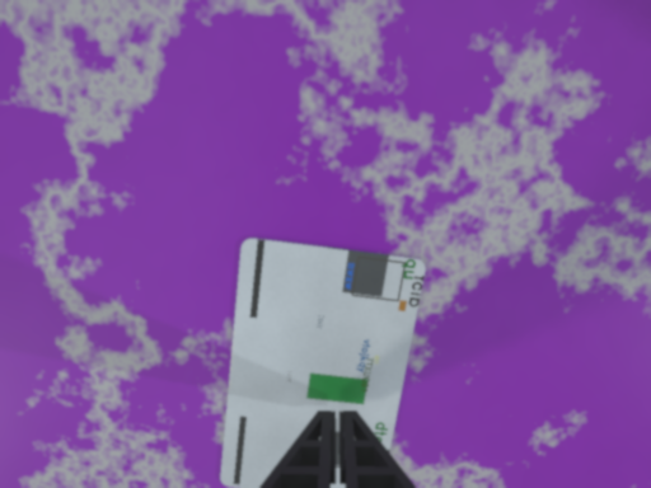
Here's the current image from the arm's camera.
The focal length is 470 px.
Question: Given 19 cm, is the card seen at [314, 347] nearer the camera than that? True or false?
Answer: true

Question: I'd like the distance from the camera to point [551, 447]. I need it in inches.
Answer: 6.1

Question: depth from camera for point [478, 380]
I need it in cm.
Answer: 14.9

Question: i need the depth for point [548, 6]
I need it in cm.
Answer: 12.1

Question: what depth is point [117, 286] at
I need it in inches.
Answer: 5.5

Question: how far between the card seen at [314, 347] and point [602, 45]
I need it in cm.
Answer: 11.5

